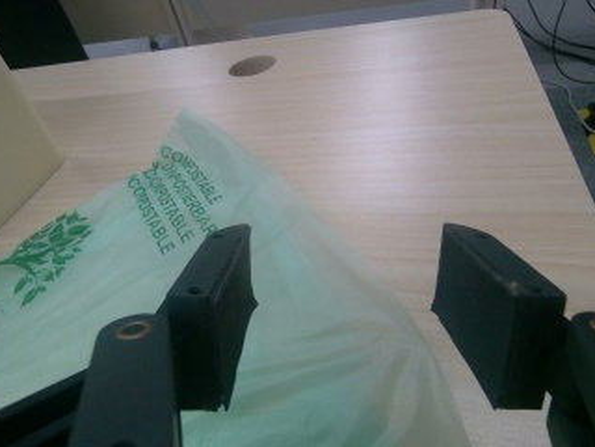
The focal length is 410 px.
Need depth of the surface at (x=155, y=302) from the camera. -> About 8.0 inches.
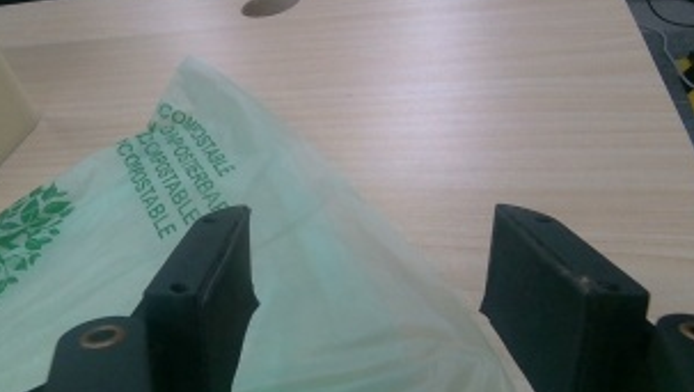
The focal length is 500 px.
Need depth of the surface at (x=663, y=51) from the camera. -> About 53.9 inches.
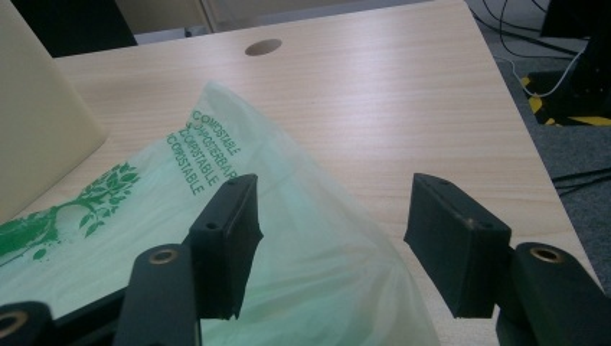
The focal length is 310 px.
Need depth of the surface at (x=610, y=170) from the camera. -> About 37.6 inches.
